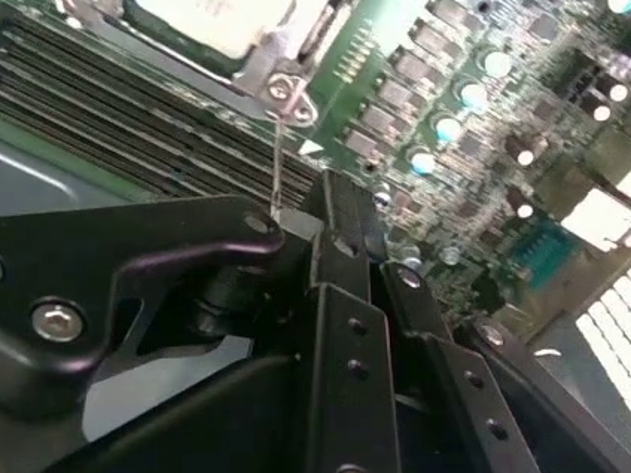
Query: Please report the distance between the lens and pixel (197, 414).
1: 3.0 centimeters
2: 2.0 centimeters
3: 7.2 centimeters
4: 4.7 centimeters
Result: 3
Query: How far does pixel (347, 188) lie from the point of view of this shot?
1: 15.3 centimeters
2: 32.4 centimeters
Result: 1
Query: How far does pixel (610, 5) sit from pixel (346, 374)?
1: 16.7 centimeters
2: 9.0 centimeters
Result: 1
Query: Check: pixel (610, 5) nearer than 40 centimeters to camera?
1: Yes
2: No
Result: 1
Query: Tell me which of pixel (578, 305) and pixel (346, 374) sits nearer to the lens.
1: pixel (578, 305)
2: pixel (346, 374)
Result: 2
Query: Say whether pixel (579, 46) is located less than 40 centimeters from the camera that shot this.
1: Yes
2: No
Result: 1
